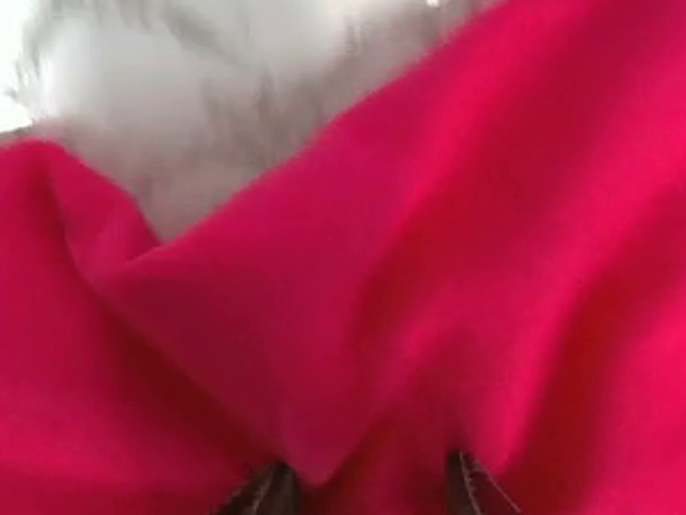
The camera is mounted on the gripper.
- sensor-to-point at column 262, row 259 distance (metres): 0.12
- the point at column 366, row 5 depth (metres): 0.12
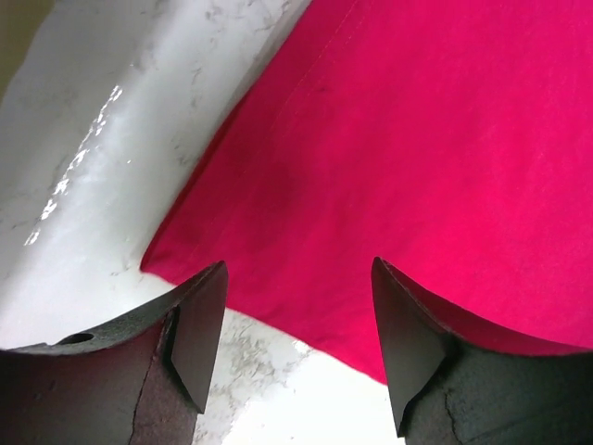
- sensor-to-point at column 492, row 49 distance (metres): 0.18
- the point at column 428, row 296 depth (metres): 0.10
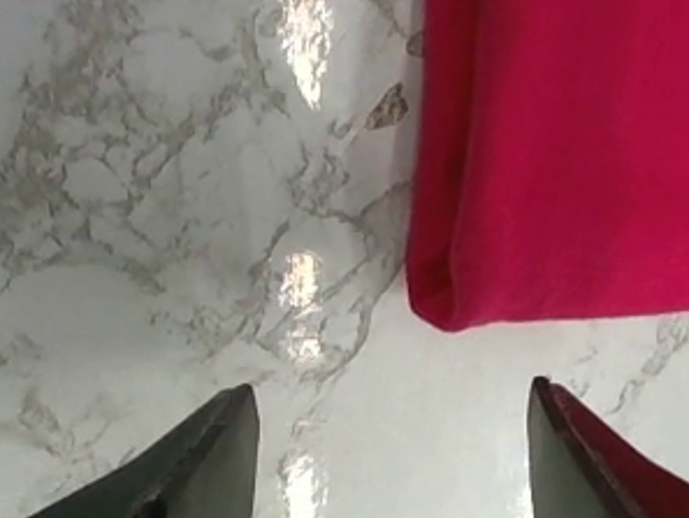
- sensor-to-point at column 235, row 382 distance (metres): 0.17
- the point at column 196, row 112 depth (metres): 0.14
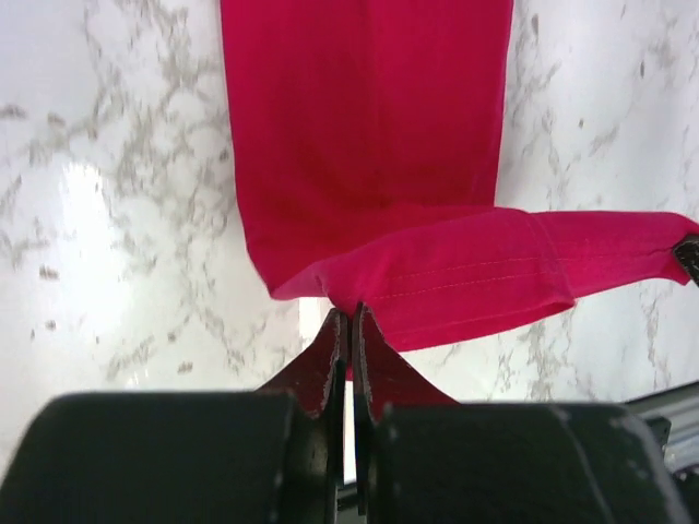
- sensor-to-point at column 405, row 393 distance (metres): 0.08
- the point at column 301, row 135 depth (metres): 0.28
